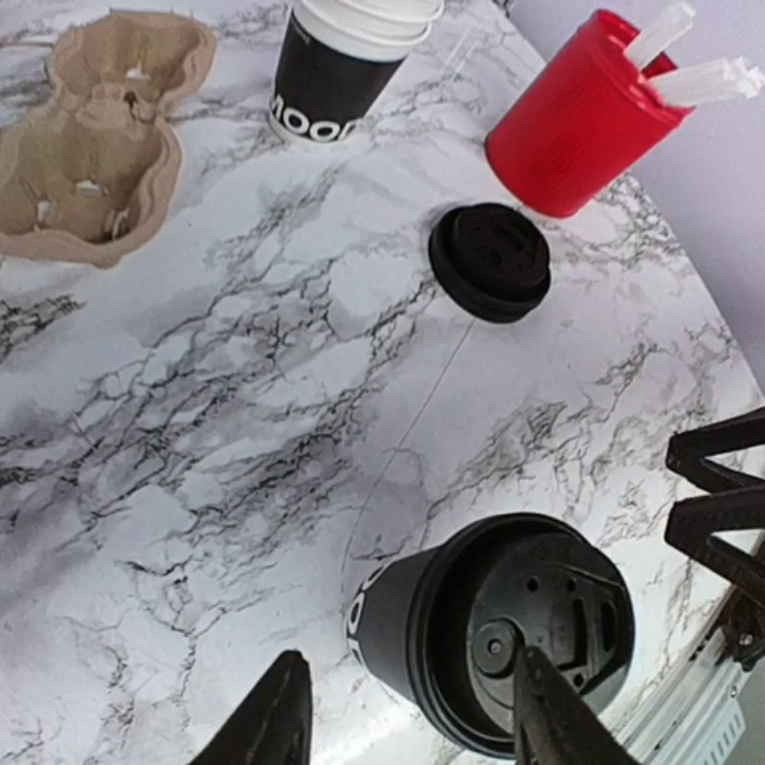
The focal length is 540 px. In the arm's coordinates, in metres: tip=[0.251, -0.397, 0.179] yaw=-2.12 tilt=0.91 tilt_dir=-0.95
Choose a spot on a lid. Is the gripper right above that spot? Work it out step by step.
Lid: pixel (486, 251)
Going straight down, the gripper lands at: (256, 628)
Gap right in the image ≈ 0.126 m
Gap up in the image ≈ 0.229 m
Image right, in the arm's axes = (cos(yaw), sin(yaw)) = (cos(-2.12), sin(-2.12)) = (-0.522, -0.853)
Image up, in the arm's axes = (-sin(yaw), cos(yaw)) = (0.853, -0.522)
Move = gap right × image right + gap up × image up = 0.126 × (-0.522, -0.853) + 0.229 × (0.853, -0.522) = (0.130, -0.227) m
Target = tip + move = (0.251, -0.397) + (0.130, -0.227) = (0.381, -0.624) m
Distance to move = √(0.130² + (-0.227)²) = 0.262 m
Lined up (within 0.02 m)? 0.262 ≥ 0.02, so no
